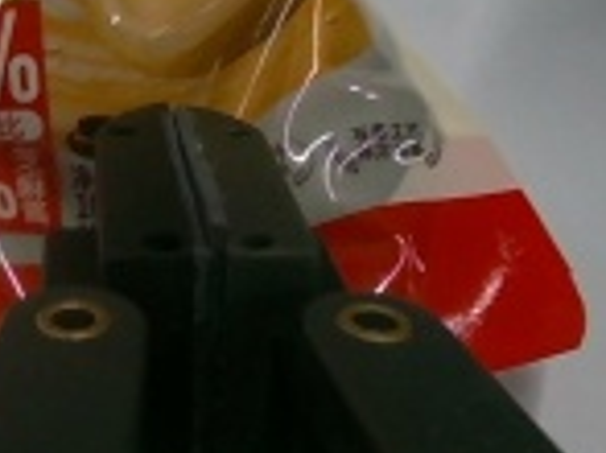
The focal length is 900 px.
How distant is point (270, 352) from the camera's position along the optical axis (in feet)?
0.26

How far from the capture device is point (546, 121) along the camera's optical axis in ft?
0.50

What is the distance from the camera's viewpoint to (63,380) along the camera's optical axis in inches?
2.53

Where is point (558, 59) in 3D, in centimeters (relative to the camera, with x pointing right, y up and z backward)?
(4.1, 2.8, -16.0)

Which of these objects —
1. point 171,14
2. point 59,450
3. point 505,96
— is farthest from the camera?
point 505,96

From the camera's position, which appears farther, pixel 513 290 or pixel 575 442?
pixel 575 442

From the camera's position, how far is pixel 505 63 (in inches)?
6.13

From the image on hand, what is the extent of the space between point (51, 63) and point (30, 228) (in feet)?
0.06

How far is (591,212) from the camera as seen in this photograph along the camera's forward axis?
0.15m

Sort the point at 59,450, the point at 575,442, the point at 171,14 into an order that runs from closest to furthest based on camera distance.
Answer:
the point at 59,450 < the point at 171,14 < the point at 575,442

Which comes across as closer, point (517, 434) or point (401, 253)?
point (517, 434)

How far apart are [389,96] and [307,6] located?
0.01 metres

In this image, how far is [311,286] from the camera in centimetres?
8.0

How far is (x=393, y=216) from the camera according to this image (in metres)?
0.10

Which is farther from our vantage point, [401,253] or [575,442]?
[575,442]

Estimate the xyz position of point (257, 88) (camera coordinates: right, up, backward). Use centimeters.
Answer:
(-0.6, 1.6, -10.3)

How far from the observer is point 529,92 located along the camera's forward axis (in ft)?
0.51

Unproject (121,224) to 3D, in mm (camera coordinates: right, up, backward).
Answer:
(-17, 0, -80)

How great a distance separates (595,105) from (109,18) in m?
0.09

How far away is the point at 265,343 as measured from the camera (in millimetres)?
79

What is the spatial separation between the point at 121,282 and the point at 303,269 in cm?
1.6

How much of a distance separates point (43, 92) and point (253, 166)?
0.079ft

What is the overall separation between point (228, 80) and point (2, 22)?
27 millimetres
